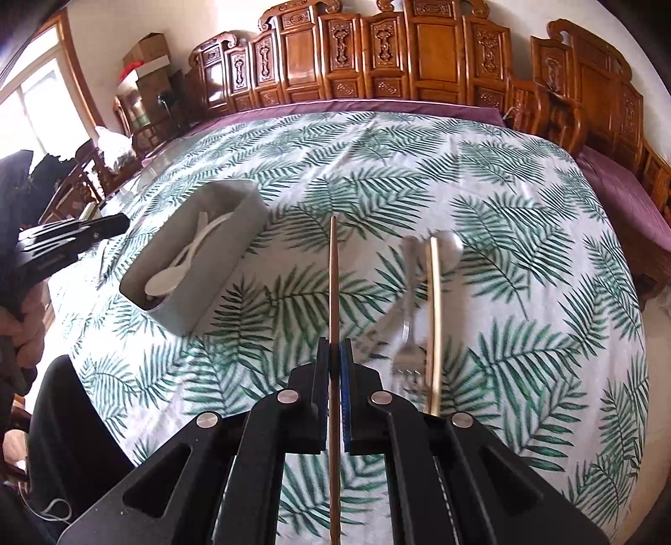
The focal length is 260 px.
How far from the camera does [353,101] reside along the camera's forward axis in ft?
3.259

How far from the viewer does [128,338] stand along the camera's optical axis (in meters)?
0.256

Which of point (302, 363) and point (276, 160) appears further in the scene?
point (276, 160)

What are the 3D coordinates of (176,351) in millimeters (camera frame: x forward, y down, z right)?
(234, 74, -169)

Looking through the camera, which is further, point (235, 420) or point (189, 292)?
point (189, 292)

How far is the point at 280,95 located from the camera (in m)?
1.186

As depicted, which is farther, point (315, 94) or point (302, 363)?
point (315, 94)

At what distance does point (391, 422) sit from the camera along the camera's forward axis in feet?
0.224

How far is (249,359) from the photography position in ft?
0.720

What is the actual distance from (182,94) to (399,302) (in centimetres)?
218.5

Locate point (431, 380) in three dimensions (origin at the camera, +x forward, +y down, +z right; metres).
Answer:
(0.179, 0.075, 0.075)

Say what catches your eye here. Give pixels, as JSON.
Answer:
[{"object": "wooden chopstick", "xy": [334, 285]}]

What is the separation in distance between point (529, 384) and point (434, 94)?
4.047 feet

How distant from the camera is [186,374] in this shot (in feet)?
0.712

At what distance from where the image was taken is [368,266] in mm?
260

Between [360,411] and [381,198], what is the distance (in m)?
0.295

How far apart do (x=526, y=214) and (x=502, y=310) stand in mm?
170

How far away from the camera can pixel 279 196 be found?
36.7 cm
